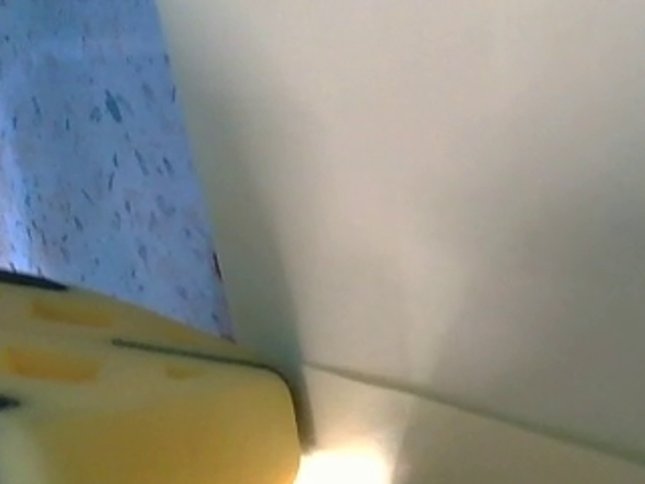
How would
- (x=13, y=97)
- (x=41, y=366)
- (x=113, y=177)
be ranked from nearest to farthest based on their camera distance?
(x=41, y=366)
(x=113, y=177)
(x=13, y=97)

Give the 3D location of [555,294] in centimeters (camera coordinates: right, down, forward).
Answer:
(2.0, 0.5, 6.7)

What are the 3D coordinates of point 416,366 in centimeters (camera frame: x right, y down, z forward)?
(1.0, 1.3, 8.3)

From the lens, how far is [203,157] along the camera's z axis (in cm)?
10.3

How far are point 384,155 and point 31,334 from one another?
0.147ft

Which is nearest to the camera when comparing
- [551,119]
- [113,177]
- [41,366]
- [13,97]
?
[551,119]

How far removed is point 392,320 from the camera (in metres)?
0.08

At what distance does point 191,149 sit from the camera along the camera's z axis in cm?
10.5

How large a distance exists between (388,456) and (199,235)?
4.0 centimetres

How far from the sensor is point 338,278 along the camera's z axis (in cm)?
8.9

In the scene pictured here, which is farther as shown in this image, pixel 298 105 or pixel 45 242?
pixel 45 242

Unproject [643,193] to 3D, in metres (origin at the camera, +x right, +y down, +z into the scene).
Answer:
(0.025, -0.004, 0.059)

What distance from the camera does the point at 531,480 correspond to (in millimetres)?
75

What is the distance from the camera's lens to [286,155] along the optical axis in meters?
0.09

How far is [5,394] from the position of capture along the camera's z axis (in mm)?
73

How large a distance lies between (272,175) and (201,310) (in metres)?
0.03

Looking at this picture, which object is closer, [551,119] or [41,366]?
[551,119]

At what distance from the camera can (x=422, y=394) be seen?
8.4 cm

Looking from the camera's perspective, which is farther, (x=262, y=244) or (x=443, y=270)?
(x=262, y=244)

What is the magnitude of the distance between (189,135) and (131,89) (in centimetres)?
1.4

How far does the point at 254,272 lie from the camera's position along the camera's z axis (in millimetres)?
101
